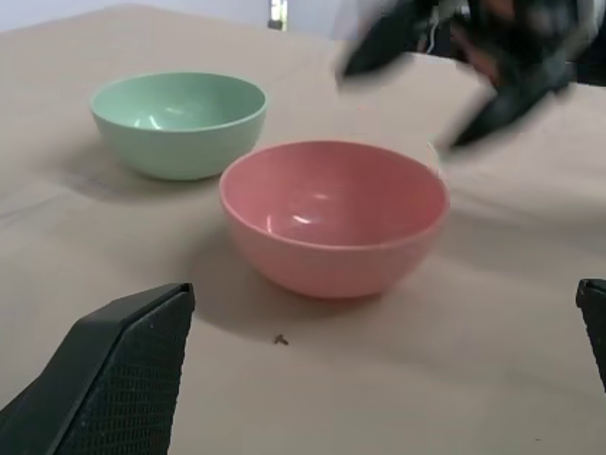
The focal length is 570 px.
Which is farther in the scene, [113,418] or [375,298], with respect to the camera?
[375,298]

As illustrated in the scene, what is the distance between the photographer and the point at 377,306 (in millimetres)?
314

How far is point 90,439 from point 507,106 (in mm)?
261

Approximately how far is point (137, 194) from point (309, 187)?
0.13 metres

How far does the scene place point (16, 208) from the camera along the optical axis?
398 millimetres

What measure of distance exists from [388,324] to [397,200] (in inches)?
3.54

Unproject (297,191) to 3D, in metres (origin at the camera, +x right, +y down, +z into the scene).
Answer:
(-0.003, -0.024, 0.384)

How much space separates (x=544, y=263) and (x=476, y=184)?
109 millimetres

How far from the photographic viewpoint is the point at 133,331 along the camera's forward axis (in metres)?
0.08

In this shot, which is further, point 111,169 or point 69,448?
point 111,169

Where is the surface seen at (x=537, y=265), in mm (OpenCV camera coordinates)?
(151, 24, 358)

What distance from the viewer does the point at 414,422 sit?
0.820ft

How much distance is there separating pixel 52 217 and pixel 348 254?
0.720ft

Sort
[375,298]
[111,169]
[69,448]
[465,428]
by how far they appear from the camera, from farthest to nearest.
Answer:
[111,169] > [375,298] > [465,428] > [69,448]

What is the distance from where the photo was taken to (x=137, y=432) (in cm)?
7.5

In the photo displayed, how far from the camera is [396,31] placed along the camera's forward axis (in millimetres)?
271

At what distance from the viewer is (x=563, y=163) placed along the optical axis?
0.50m

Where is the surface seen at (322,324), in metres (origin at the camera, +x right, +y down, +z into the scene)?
(0.011, 0.052, 0.302)

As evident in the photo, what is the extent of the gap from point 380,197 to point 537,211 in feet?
0.45

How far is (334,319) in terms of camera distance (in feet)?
1.00

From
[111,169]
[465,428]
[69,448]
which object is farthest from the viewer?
[111,169]

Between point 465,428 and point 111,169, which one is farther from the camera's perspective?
point 111,169

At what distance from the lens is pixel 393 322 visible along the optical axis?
0.30 m
